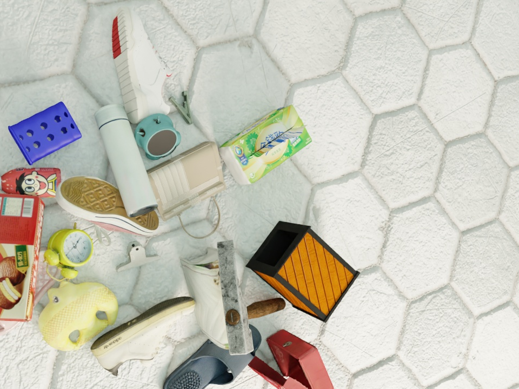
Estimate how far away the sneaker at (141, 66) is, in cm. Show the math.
Opposite edges: (129, 9), (151, 115)
Actual span across the view ≈ 22.8 cm
Span in pixels = √((151 - 129)² + (115 - 9)²) = 108 px
Focal length ≈ 500 px
Depth = focal length × actual span / span in pixels = 500 × 22.8 / 108 = 105.6 cm
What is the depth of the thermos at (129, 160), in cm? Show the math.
Opposite edges: (106, 105), (143, 214)
Actual span across the view ≈ 23.5 cm
Span in pixels = √((143 - 106)² + (214 - 105)²) = 115 px
Depth = focal length × actual span / span in pixels = 500 × 23.5 / 115 = 102.2 cm
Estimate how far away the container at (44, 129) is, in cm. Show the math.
Opposite edges: (18, 147), (72, 116)
Actual span across the view ≈ 12.3 cm
Span in pixels = √((72 - 18)² + (147 - 116)²) = 62 px
Depth = focal length × actual span / span in pixels = 500 × 12.3 / 62 = 99.2 cm
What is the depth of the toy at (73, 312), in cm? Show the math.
Opposite edges: (39, 316), (117, 316)
Actual span across the view ≈ 16.1 cm
Span in pixels = 117 - 39 = 78 px
Depth = focal length × actual span / span in pixels = 500 × 16.1 / 78 = 103.2 cm
